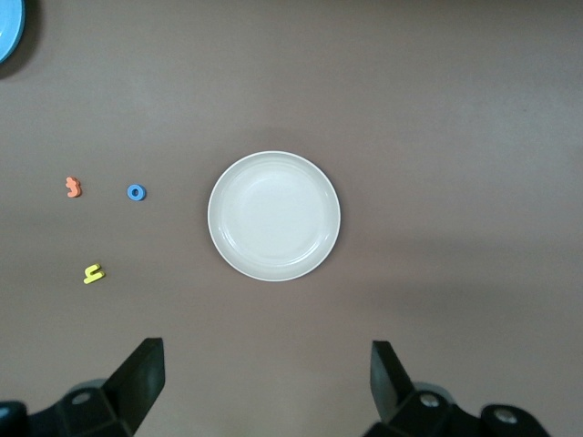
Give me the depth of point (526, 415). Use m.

approx. 0.096 meters

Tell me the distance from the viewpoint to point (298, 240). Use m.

approx. 0.552 meters

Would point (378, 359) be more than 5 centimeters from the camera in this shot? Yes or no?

yes

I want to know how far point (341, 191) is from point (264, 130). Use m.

approx. 0.148 meters

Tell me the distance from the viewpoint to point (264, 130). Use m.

approx. 0.529 meters

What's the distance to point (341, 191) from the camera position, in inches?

approx. 21.3 inches

